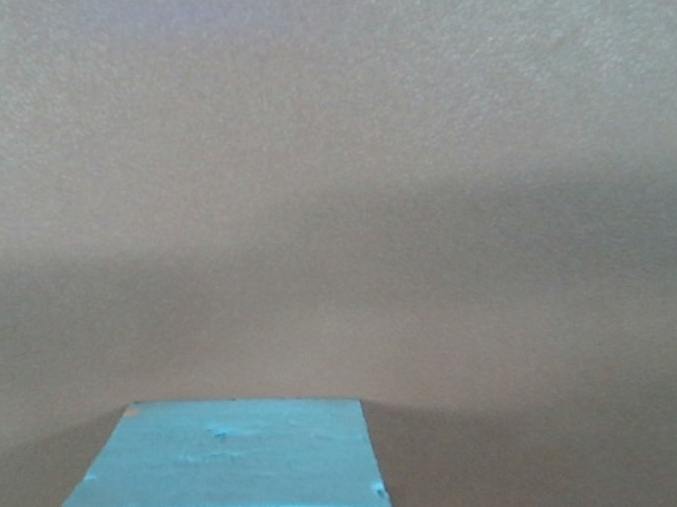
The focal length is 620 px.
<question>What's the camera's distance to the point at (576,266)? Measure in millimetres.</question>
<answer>About 166 mm from the camera.</answer>
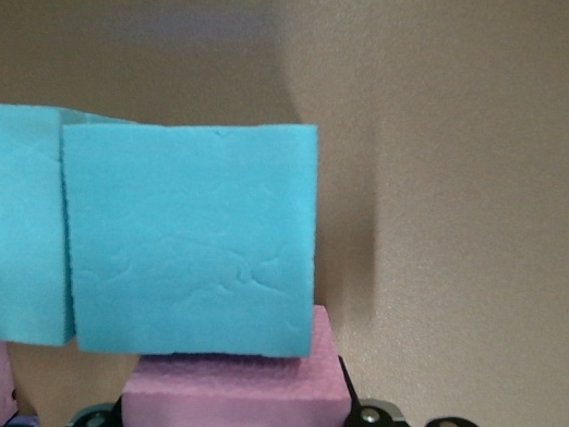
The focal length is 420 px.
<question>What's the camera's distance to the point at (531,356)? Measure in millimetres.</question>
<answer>About 172 mm from the camera.</answer>
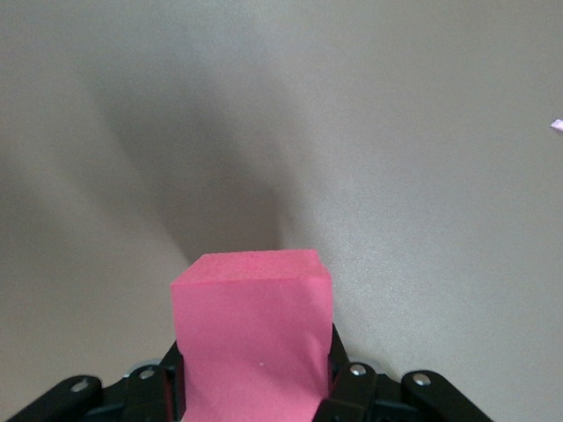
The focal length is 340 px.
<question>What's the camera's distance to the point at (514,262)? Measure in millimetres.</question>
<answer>About 240 mm from the camera.</answer>
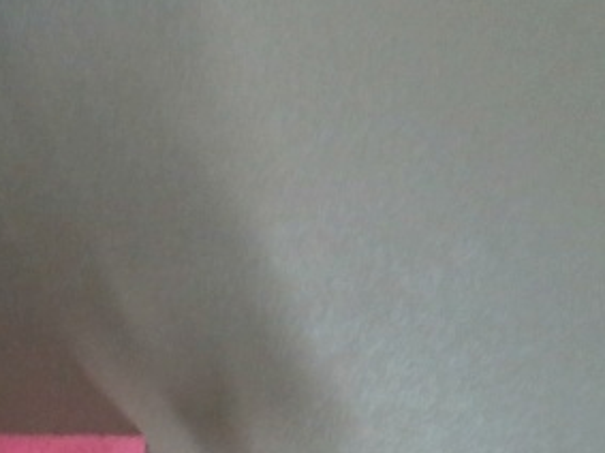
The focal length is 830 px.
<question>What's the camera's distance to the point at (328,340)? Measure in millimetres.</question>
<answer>About 199 mm from the camera.</answer>
